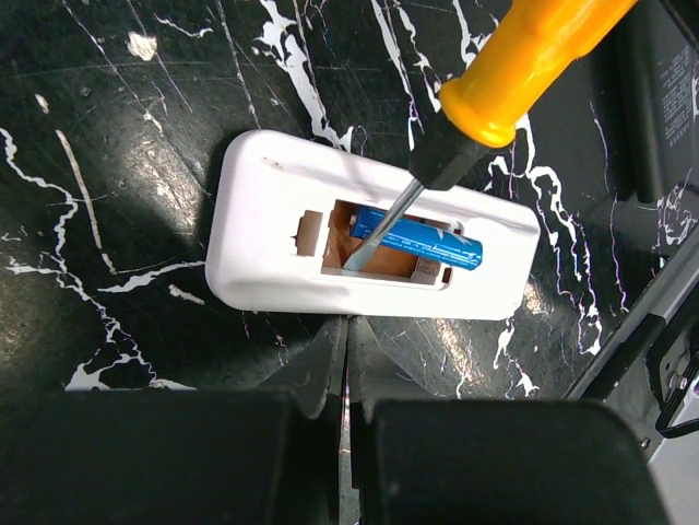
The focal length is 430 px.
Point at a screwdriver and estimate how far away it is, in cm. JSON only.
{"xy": [542, 35], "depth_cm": 7.5}
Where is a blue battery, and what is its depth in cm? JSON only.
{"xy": [426, 241], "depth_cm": 12.6}
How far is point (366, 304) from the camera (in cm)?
13.6
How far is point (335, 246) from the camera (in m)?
0.13
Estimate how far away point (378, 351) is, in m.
0.11
